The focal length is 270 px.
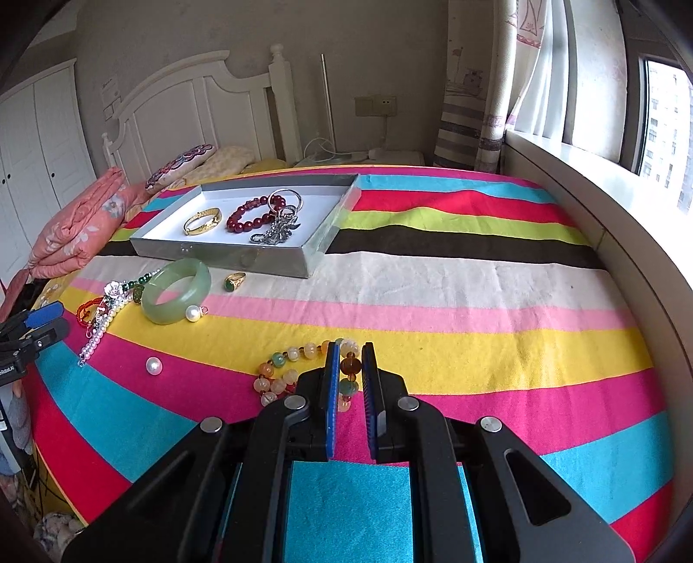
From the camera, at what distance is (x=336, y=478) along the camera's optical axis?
0.110 m

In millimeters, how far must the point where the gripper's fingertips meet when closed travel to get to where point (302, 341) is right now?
60

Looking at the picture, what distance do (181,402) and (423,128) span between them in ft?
3.927

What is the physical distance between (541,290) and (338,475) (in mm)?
210

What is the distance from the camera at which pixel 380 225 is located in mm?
282

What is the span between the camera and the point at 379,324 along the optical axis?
184mm

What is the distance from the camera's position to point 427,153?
103.5cm

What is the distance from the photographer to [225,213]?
350 millimetres

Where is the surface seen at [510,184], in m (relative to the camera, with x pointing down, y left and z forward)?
(-0.171, -0.272, 0.363)

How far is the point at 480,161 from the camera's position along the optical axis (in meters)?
0.537

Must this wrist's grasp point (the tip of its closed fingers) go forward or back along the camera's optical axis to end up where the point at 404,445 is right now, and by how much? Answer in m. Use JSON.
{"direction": "back", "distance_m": 0.067}

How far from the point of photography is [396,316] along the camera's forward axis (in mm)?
188

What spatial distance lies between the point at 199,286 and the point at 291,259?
0.292 feet

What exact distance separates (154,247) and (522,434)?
1.327ft

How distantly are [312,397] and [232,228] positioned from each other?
0.276 meters

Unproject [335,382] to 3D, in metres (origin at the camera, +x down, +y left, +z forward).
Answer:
(0.033, 0.005, 0.088)

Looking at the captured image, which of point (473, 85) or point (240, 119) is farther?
point (240, 119)

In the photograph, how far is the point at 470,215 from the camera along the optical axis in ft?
0.944

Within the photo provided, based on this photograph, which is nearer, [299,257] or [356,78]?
[299,257]

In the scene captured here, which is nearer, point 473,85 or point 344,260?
point 344,260

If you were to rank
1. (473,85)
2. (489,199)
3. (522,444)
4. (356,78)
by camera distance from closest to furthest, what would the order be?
1. (522,444)
2. (489,199)
3. (473,85)
4. (356,78)

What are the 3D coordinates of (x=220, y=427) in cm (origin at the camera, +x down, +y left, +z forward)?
(3.9, 3.6, 6.0)

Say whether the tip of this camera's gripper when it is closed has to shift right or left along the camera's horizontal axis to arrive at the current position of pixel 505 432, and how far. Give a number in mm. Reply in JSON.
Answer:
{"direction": "right", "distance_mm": 43}

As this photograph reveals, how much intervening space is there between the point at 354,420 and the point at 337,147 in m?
1.186

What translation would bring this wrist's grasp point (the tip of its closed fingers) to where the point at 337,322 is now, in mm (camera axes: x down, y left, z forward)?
(-10, 9, 59)

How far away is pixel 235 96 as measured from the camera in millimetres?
939

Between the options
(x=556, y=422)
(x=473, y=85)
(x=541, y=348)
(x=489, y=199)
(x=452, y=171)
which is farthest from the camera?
(x=473, y=85)
